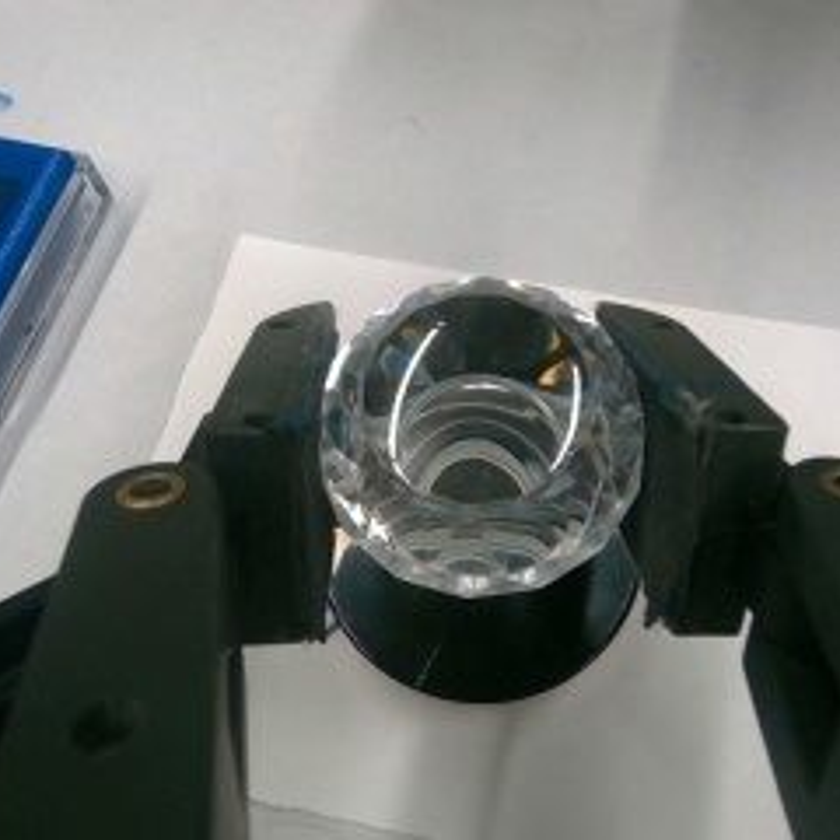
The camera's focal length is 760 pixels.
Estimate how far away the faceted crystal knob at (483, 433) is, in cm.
9.2
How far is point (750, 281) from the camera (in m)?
0.15
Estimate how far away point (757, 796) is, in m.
0.12
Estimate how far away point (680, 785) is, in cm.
12.2
